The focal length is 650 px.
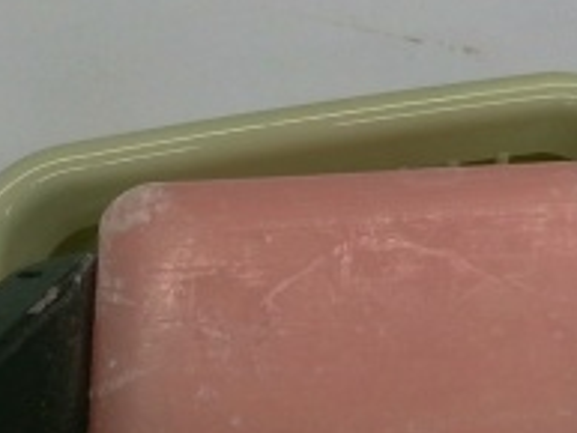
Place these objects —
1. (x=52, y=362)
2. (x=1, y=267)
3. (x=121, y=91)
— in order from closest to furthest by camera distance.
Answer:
(x=52, y=362) < (x=1, y=267) < (x=121, y=91)

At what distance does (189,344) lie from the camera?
81 millimetres

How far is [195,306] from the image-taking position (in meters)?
0.083

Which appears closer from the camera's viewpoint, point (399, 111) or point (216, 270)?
point (216, 270)

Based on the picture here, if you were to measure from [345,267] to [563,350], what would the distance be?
29mm

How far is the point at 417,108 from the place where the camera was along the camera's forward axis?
11.2 cm

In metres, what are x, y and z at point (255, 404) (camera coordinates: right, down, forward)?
(-0.004, 0.023, 0.078)

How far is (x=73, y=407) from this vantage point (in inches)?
3.12

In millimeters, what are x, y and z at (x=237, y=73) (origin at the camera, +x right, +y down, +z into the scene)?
(-12, -34, 155)

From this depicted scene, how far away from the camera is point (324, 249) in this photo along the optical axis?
0.085 meters

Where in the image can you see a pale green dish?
[315,135]

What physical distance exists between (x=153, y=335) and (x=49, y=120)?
0.086 m

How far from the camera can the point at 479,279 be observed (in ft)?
0.273

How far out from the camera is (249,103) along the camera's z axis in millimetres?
151

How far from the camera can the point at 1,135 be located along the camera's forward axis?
0.485ft

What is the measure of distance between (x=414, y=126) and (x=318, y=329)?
1.82 inches

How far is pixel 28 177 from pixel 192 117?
0.165 ft

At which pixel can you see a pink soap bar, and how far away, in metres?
(381, 377), 0.078 metres

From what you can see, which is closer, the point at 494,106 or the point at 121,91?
the point at 494,106
